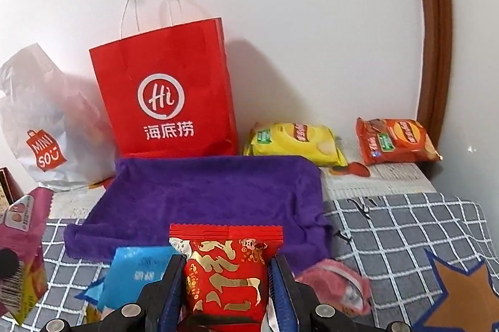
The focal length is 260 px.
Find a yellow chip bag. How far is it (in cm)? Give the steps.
Pixel: (293, 144)
Edge pixels: (250, 135), (338, 148)
Apparent size = √((338 − 250)² + (148 − 135)²) = 89 px
Real size ≈ 16.8 cm
Distance from the camera = focal length × real size / apparent size = 260 × 16.8 / 89 = 49.1 cm
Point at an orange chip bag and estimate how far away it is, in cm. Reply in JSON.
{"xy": [395, 142], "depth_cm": 44.0}
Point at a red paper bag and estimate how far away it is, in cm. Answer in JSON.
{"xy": [172, 95], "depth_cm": 40.1}
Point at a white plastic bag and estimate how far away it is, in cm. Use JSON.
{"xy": [50, 129], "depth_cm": 39.3}
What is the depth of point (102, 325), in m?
0.068
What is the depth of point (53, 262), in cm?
32.8
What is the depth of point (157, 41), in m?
0.340
